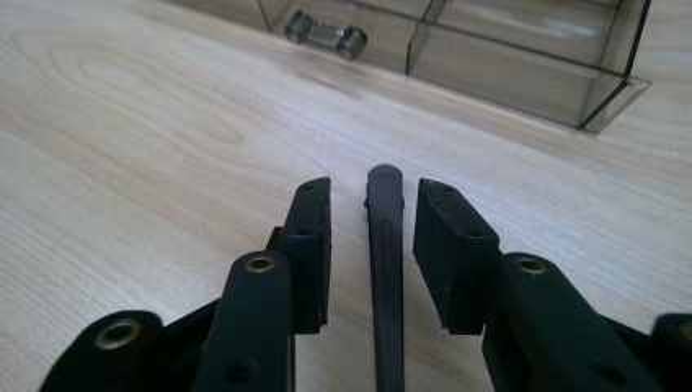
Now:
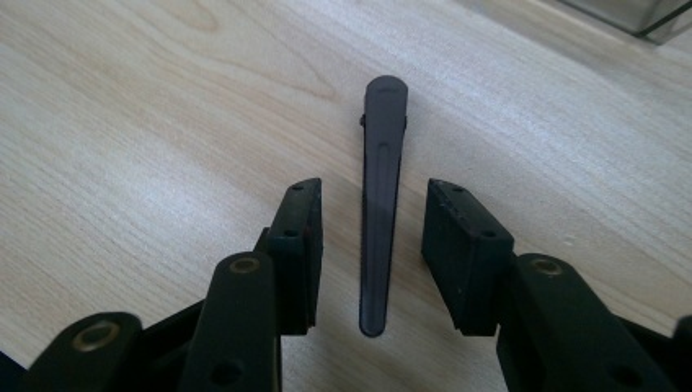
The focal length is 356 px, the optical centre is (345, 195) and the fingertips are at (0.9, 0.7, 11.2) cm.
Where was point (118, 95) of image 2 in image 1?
[153, 196]
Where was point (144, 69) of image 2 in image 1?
[178, 174]
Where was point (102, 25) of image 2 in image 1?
[146, 143]
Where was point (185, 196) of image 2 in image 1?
[205, 281]
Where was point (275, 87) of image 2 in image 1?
[289, 183]
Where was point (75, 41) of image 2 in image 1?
[123, 156]
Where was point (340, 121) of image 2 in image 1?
[347, 207]
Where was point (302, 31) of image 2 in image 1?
[312, 140]
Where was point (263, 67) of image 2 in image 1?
[279, 168]
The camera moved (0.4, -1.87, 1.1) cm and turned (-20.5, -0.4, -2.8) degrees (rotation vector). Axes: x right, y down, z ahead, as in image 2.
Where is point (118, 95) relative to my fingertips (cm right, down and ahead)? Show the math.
Same point in image 1: (153, 196)
Lens distortion: small
Without the rotation = (153, 196) rotated by (20.5, 0.4, 2.8) degrees = (146, 53)
Disparity in y = 53 - 95 = -42 px
Pixels from centre = 53 - 195 = -142 px
Depth = (focal length · move down - pixels from centre · move ahead) / disparity = (356 · (-1.87) - (-142) · 1.1) / (-42) = (-665.72 - (-156.2)) / (-42) = -509.52 / (-42) = 12.1 cm
Right of the camera = (x - centre x) · depth / focal length = (118 - 345) · 12.1 / 356 = -7.7 cm
Down from the camera = (y - centre y) · depth / focal length = (95 - 195) · 12.1 / 356 = -3.4 cm
Offset = (right, down, depth) - fingertips = (-7.7, -3.4, 12.1) - (0.9, 0.7, 11.2) = (-8.6, -4.1, 0.9) cm
Would closing now pinch that exact spot? no
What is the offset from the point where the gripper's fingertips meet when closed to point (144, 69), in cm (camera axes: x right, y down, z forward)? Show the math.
Same point in image 1: (178, 174)
Lens distortion: small
Without the rotation = (178, 174) rotated by (20.5, 0.4, 2.8) degrees = (170, 28)
Disparity in y = 28 - 69 = -41 px
Pixels from centre = 28 - 195 = -167 px
Depth = (focal length · move down - pixels from centre · move ahead) / disparity = (356 · (-1.87) - (-167) · 1.1) / (-41) = (-665.72 - (-183.7)) / (-41) = -482.02 / (-41) = 11.8 cm
Right of the camera = (x - centre x) · depth / focal length = (144 - 345) · 11.8 / 356 = -6.7 cm
Down from the camera = (y - centre y) · depth / focal length = (69 - 195) · 11.8 / 356 = -4.2 cm
Offset = (right, down, depth) - fingertips = (-6.7, -4.2, 11.8) - (0.9, 0.7, 11.2) = (-7.6, -4.9, 0.6) cm
Would closing now pinch that exact spot? no
